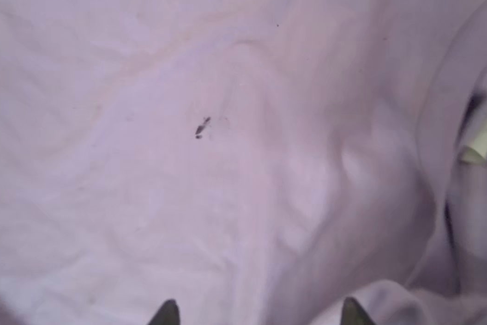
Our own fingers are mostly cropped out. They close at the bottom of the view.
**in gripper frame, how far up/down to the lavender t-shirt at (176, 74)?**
25 mm up

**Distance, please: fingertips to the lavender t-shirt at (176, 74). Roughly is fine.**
171 mm

